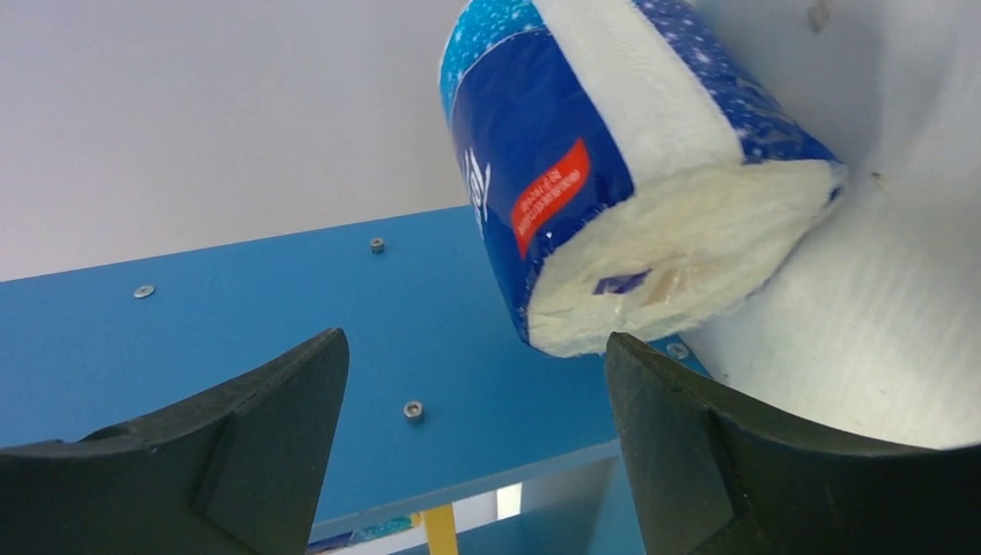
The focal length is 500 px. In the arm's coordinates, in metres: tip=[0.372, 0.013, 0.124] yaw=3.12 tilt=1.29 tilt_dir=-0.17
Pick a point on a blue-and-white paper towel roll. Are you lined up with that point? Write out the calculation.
Blue-and-white paper towel roll: at (651, 184)
Spot straight below the gripper: (617, 306)
Offset right in the picture ≈ 0.007 m
Offset up in the picture ≈ 0.050 m
Picture right, in the arm's axes = (cos(yaw), sin(yaw)) = (cos(3.12), sin(3.12)) = (-1.000, 0.022)
Picture up, in the arm's axes = (-sin(yaw), cos(yaw)) = (-0.022, -1.000)
Move = offset right * picture right + offset up * picture up = 0.007 * (-1.000, 0.022) + 0.050 * (-0.022, -1.000) = (-0.008, -0.050) m
New position = tip + move = (0.372, 0.013) + (-0.008, -0.050) = (0.364, -0.037) m
Length of the move = sqrt((-0.008)^2 + (-0.050)^2) = 0.051 m
Lined up (within 0.02 m)? 0.051 >= 0.02, so no
